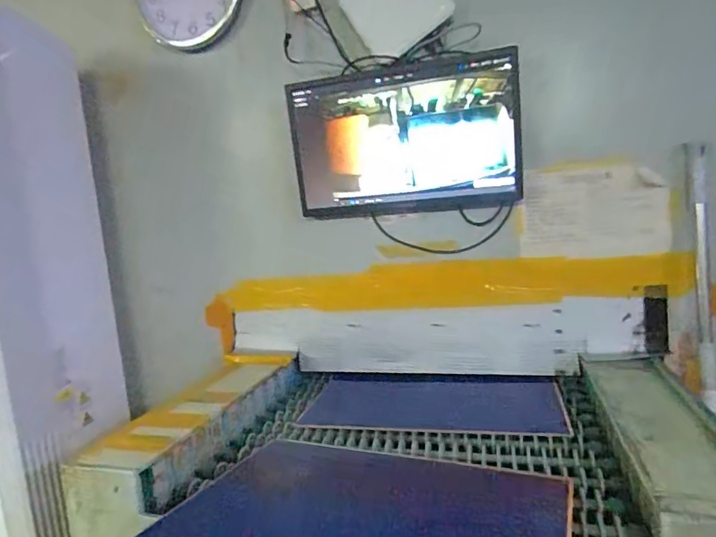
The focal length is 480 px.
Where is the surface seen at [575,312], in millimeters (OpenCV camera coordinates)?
(484, 98, 1062)

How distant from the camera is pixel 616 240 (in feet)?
3.394

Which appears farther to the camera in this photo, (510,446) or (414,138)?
(414,138)

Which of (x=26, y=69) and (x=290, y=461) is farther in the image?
(x=26, y=69)

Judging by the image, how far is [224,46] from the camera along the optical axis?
4.133ft

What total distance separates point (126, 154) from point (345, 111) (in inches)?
32.09

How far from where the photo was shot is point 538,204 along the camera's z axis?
3.431 ft

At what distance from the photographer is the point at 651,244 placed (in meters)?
1.009

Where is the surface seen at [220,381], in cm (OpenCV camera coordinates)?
(-32.0, 26.2, 112.0)

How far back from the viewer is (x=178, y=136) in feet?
4.798

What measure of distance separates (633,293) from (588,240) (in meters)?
0.145

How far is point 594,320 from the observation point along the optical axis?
3.451ft

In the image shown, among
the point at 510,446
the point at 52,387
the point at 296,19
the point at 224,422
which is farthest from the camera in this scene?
the point at 296,19

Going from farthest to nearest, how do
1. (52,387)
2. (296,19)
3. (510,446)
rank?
(296,19), (52,387), (510,446)

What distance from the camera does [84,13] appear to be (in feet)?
4.454

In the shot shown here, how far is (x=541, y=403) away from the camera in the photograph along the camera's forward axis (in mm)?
1067

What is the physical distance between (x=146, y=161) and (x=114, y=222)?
0.826 ft

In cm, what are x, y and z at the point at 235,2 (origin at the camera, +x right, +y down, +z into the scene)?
(-32.1, -69.6, 125.8)

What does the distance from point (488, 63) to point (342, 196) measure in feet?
1.399

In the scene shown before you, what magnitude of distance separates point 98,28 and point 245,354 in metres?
1.013

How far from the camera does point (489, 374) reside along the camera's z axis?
3.677 ft

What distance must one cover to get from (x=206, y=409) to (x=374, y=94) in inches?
29.72
